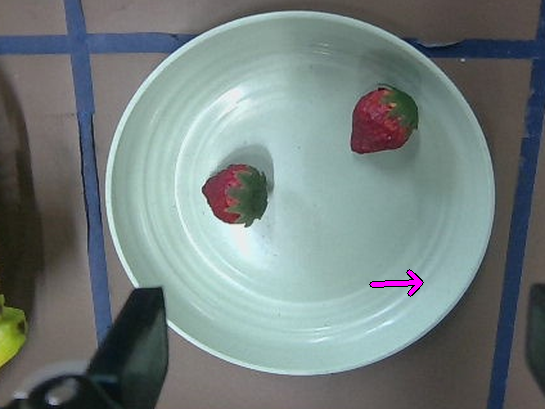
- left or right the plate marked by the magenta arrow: Right.
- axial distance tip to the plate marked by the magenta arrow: 16.1 centimeters.
